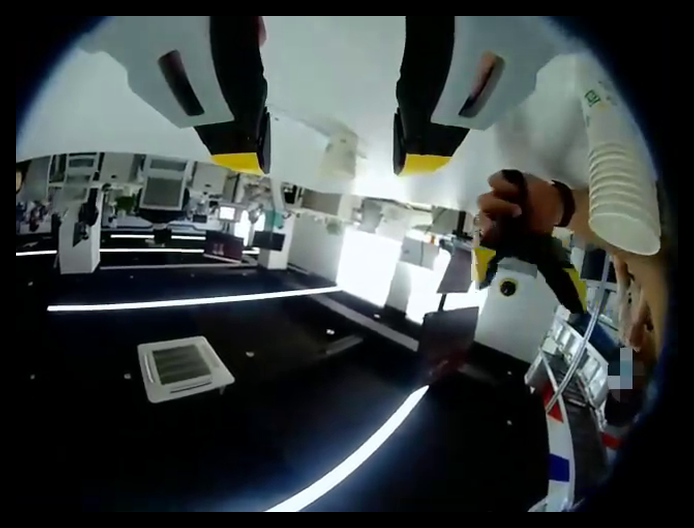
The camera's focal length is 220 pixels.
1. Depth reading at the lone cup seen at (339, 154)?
0.34 m.
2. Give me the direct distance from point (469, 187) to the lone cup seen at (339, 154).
0.34 m.
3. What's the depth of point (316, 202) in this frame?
4.37 m.
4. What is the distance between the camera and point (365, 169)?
0.56 m.
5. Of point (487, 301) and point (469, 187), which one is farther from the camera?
Point (487, 301).
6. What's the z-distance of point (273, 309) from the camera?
4.51 m.
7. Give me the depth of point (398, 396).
2.73 m.
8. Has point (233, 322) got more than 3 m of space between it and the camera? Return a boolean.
True
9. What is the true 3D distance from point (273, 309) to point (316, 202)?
2.44 m.
